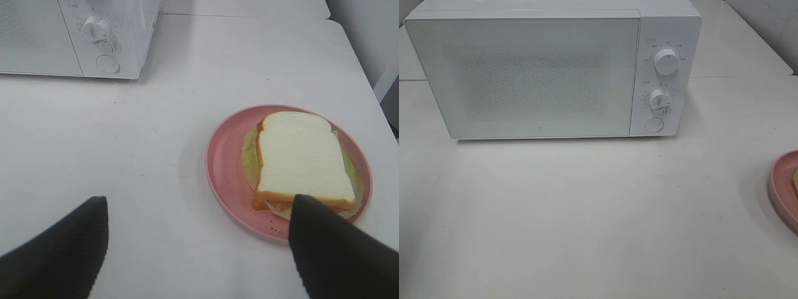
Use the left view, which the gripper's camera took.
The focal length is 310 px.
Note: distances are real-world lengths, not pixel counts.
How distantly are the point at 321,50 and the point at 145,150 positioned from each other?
40.8 centimetres

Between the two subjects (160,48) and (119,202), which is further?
(160,48)

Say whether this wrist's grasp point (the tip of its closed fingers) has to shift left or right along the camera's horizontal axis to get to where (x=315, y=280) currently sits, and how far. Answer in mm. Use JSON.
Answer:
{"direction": "right", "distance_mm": 37}

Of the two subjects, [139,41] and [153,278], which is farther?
[139,41]

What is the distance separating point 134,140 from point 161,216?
0.13m

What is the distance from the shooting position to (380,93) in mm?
582

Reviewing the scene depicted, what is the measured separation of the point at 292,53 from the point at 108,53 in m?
0.35

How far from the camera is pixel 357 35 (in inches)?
25.36

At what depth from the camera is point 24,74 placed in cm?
55.1

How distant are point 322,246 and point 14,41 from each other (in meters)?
0.53

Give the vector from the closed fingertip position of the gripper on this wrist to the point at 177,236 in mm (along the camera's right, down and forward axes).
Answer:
(-26, 84, 245)

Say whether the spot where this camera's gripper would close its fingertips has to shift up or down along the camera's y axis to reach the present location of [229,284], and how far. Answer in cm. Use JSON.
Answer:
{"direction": "down", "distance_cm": 12.5}

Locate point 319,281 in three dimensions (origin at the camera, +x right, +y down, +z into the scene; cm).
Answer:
(3.7, 4.5, 9.8)

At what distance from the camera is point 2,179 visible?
1.353ft

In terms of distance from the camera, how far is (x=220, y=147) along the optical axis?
1.457 feet

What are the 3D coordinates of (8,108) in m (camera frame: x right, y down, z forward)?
(-0.301, -0.046, 0.496)

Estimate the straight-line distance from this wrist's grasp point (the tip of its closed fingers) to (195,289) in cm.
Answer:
24.5

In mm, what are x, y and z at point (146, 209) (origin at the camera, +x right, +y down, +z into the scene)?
(-65, 89, 388)

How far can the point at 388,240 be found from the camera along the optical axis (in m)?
0.37

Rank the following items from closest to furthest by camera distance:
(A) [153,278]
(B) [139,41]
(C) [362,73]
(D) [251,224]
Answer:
(A) [153,278] → (D) [251,224] → (B) [139,41] → (C) [362,73]

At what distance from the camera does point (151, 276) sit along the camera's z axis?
0.34 m

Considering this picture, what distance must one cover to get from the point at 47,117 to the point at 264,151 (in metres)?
0.33

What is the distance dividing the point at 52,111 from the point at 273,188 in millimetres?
359

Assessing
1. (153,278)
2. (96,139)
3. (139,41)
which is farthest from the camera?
(139,41)

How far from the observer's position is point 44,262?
74 mm

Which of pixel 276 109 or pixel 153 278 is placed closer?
pixel 153 278

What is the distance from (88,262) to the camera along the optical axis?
9.9cm
